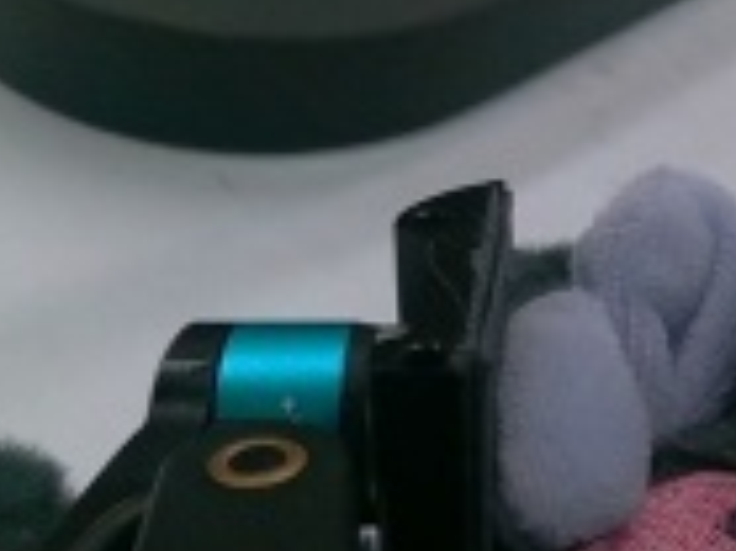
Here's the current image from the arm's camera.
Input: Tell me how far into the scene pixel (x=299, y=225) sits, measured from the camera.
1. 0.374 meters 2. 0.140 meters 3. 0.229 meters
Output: 3. 0.229 meters
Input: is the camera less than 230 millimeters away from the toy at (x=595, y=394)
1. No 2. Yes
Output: 2. Yes
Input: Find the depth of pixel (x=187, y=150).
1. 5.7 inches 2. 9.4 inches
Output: 2. 9.4 inches
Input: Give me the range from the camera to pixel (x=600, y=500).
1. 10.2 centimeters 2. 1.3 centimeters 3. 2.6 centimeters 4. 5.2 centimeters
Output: 1. 10.2 centimeters
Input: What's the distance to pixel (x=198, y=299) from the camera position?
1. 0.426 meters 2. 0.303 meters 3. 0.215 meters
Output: 3. 0.215 meters
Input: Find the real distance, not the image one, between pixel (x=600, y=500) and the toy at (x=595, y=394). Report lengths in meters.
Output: 0.011 meters
